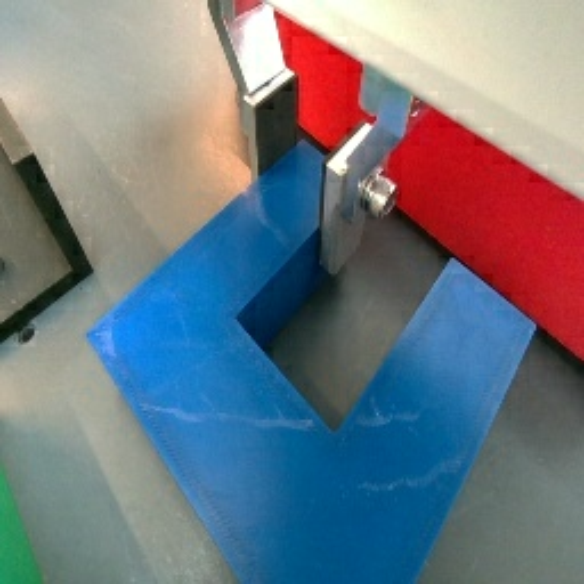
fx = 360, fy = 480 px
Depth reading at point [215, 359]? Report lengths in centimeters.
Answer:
I'd estimate 11.2 cm.
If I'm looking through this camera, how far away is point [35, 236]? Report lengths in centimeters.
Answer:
Somewhere near 15.7 cm.
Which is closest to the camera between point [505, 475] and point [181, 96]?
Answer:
Point [505, 475], it seems.
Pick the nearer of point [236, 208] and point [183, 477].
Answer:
Should be point [183, 477].
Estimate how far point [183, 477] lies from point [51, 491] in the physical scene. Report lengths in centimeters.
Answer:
Approximately 5.4 cm.
